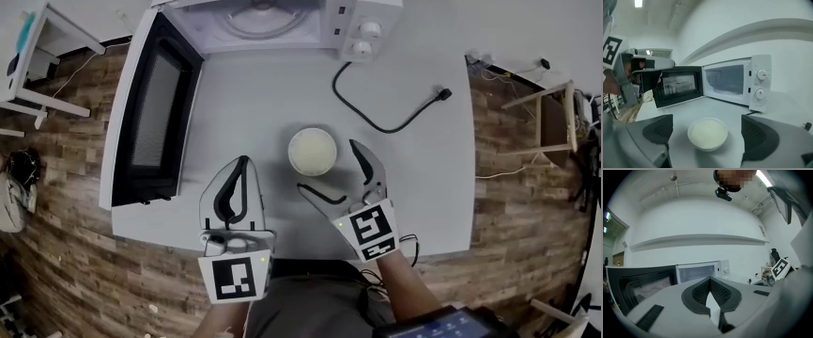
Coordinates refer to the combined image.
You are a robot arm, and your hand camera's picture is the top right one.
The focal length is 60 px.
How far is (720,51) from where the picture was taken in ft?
3.004

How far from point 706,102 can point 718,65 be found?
24.6 cm

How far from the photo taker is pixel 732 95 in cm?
35.9

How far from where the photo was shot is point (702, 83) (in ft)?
1.522

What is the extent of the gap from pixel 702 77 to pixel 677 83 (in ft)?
0.606

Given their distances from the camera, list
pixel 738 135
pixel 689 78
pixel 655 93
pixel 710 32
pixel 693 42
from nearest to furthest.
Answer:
pixel 738 135 → pixel 655 93 → pixel 689 78 → pixel 710 32 → pixel 693 42

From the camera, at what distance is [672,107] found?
32.4 cm

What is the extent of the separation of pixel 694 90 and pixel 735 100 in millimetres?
285

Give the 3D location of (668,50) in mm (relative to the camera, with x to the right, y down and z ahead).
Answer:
(-1512, -1324, 1919)

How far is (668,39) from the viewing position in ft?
5.833

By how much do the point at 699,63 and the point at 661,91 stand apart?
3.876ft

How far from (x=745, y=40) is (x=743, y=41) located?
0.026 meters

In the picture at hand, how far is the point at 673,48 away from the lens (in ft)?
6.351

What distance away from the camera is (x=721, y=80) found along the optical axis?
25.22 inches

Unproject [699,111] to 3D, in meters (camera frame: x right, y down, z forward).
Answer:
(-0.041, 0.141, 0.293)

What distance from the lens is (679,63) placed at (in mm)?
2001

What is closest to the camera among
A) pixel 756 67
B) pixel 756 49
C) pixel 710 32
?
pixel 756 67

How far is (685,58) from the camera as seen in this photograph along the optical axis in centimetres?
155.8

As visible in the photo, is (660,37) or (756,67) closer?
(756,67)

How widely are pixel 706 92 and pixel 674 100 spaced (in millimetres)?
236

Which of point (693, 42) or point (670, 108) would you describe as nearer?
point (670, 108)

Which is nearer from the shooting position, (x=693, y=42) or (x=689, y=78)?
(x=689, y=78)

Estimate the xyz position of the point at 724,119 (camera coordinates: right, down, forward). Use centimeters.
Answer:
(7.0, 14.5, 22.0)
